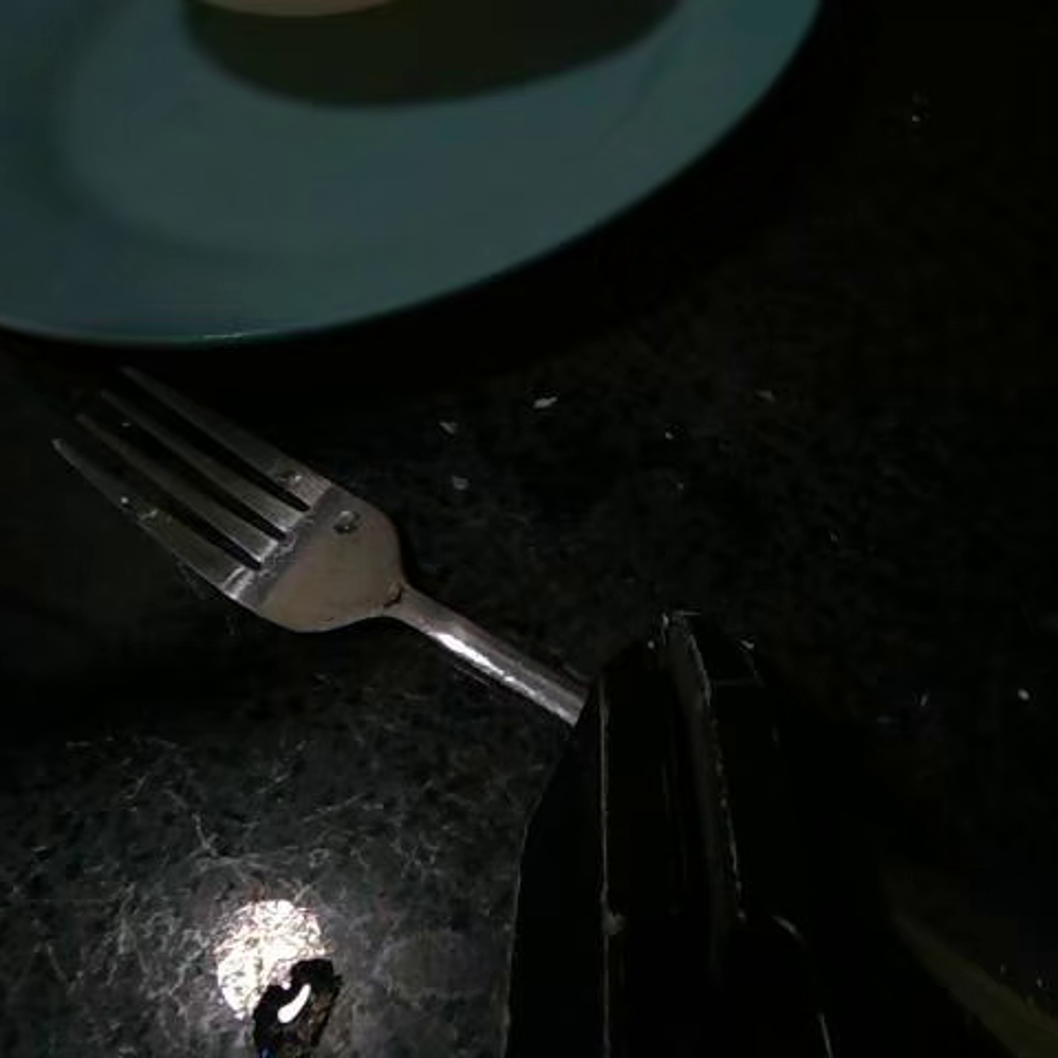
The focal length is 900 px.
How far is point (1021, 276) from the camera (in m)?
0.14
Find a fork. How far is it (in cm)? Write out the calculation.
Pixel: (274, 534)
Endpoints: (287, 627), (363, 500)
Apparent span = sqrt((363 - 287)**2 + (627 - 500)**2) = 148 px
Actual span ~ 2.1 cm
Distance = focal length * actual span / apparent span = 900 * 2.1 / 148 = 12.8 cm
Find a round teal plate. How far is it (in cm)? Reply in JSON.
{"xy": [122, 170], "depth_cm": 17.8}
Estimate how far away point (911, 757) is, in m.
0.10
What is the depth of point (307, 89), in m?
0.18
